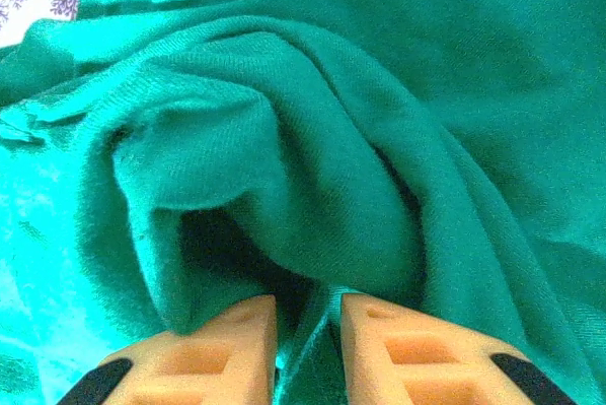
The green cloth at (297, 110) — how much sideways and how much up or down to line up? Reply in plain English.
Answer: Adjust 0.1 in to the left and 1.8 in up.
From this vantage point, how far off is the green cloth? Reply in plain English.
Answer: Around 3.4 in.
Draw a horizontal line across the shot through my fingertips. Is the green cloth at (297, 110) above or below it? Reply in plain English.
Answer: The green cloth at (297, 110) appears above the fingertips in the shot.
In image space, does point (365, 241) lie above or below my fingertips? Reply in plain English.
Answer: Point (365, 241) appears above the fingertips in the picture.
